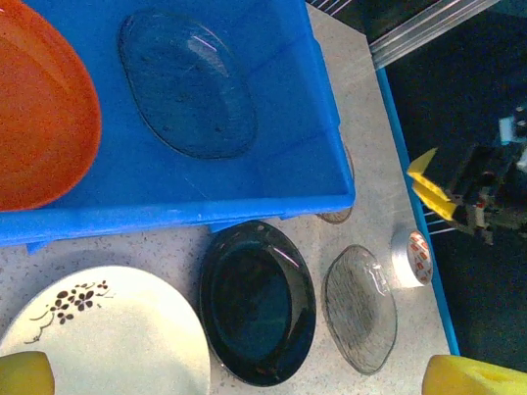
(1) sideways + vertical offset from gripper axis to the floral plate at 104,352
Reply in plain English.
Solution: You'd move 3.6 in left and 4.7 in down.
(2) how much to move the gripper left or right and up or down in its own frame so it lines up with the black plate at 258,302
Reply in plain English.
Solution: You'd move 0.8 in right and 5.9 in down.
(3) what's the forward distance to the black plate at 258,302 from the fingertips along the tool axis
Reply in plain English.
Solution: 8.9 in in the pointing direction.
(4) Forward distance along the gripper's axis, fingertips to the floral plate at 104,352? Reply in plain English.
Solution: Estimated 5.0 in.
